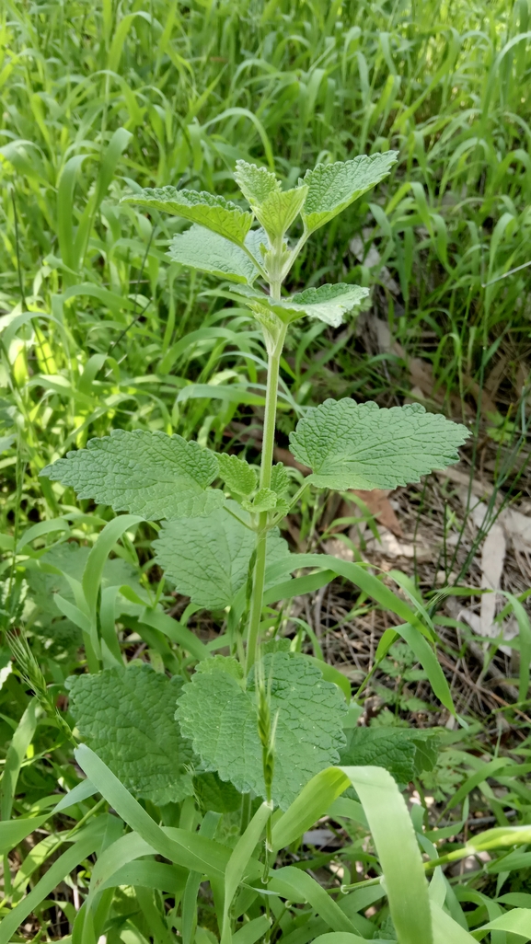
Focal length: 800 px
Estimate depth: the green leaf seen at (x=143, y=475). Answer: about 28.1 cm
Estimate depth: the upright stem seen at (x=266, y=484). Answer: about 28.8 cm
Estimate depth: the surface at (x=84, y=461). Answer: about 28.1 cm
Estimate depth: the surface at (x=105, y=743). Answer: about 29.2 cm
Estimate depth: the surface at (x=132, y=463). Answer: about 28.1 cm
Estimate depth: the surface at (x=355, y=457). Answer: about 29.4 cm
